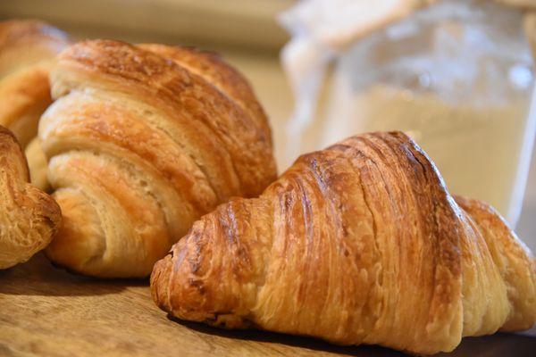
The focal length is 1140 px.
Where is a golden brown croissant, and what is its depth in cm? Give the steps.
Pixel: (145, 151)
Endpoints: (54, 260), (221, 62)
Apparent span = √((221 − 54)² + (260 − 62)²) = 259 px
Real span ≈ 10.0 cm
Distance from the camera = focal length × real span / apparent span = 1140 × 10.0 / 259 = 44.0 cm
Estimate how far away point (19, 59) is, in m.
0.496
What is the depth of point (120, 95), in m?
0.442
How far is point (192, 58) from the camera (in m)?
0.491
